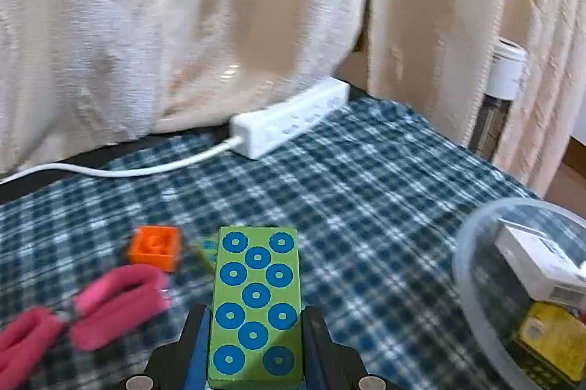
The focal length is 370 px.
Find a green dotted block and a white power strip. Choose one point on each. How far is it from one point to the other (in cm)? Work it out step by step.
Green dotted block: pixel (256, 295), depth ≈ 12.2 cm
White power strip: pixel (259, 130), depth ≈ 37.6 cm
Gap in the image plane ≈ 12.1 cm
Depth gap = 37.6 - 12.2 = 25.4 cm
Straight-line distance = √(gap in the image plane² + depth gap²) = √(12.1² + 25.4²) = 28.1 cm
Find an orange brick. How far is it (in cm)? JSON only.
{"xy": [155, 244], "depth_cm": 27.9}
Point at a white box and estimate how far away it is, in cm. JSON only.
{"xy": [546, 272], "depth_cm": 19.2}
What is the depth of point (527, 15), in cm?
54.3
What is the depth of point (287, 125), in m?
0.404
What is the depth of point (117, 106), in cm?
34.5
